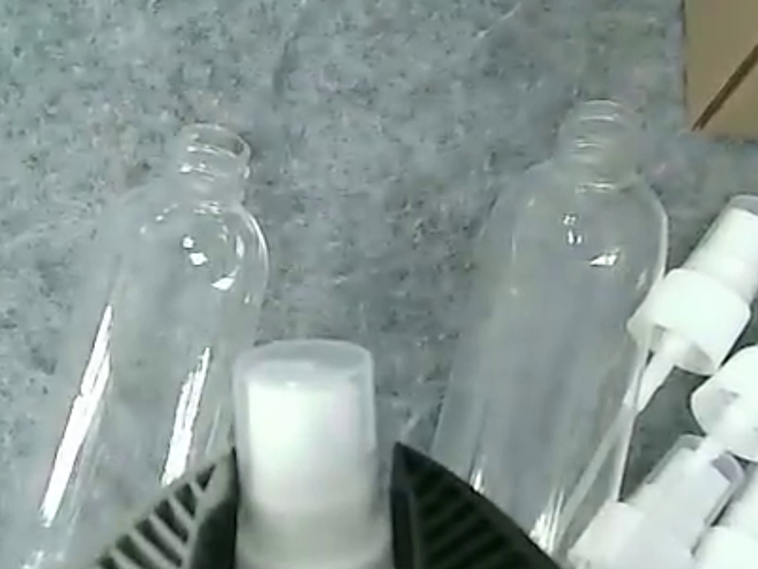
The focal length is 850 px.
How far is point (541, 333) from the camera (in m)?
0.212
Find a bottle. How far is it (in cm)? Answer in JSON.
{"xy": [534, 430], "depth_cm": 20.9}
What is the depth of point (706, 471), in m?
0.199
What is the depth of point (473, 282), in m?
0.216
